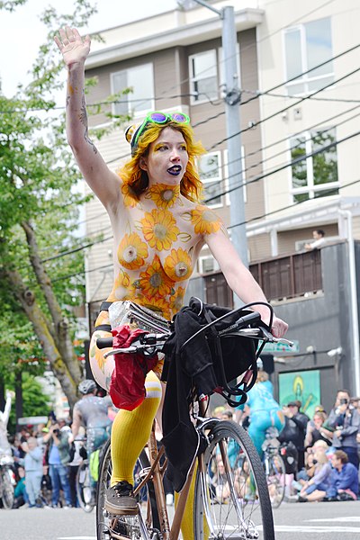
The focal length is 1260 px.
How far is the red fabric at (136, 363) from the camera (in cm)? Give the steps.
Endpoints: (135, 329), (131, 411)
True size: about 33.4 cm
Size in pixels = sqrt((135 - 131)^2 + (411 - 329)^2) = 82 px
Depth = focal length * true size / size in pixels = 1260 * 33.4 / 82 = 513.2 cm
